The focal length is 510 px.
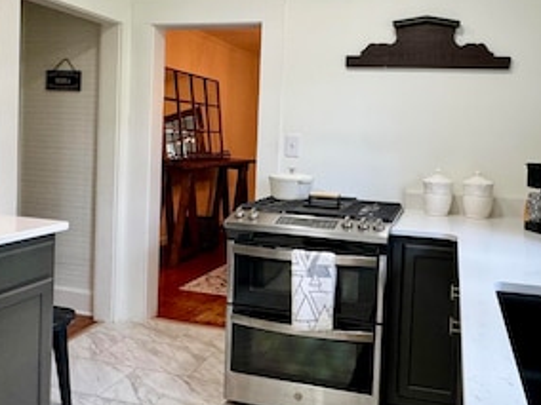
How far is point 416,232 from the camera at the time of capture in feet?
7.41

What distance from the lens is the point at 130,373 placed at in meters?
2.94

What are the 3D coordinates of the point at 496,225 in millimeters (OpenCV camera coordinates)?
(1138, 106, 2455)

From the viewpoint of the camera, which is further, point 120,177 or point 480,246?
point 120,177

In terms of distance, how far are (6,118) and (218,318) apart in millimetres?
1870

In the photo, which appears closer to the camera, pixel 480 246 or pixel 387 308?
pixel 480 246

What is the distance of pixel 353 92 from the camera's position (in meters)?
2.96

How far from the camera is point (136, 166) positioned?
3.52 meters

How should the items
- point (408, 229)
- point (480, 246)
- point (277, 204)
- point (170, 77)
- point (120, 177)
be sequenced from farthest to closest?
point (170, 77)
point (120, 177)
point (277, 204)
point (408, 229)
point (480, 246)

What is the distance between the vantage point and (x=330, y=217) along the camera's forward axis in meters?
2.46

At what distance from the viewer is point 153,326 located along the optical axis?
11.8ft

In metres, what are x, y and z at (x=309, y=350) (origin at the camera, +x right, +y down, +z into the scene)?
(0.21, 0.68, 2.46)

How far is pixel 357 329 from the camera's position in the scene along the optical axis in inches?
92.8

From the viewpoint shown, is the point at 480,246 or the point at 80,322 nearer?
the point at 480,246

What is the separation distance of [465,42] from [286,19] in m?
1.07

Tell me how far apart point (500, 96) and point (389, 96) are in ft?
2.02

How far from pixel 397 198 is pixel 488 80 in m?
0.85

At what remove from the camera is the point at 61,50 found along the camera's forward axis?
355 centimetres

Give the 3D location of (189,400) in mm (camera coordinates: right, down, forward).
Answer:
(-366, 950, 2670)

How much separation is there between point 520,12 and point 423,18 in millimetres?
526

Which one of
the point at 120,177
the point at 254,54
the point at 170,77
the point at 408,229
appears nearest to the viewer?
the point at 408,229

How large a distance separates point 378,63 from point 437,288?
134 centimetres

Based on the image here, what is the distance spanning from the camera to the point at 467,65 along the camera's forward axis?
270 cm
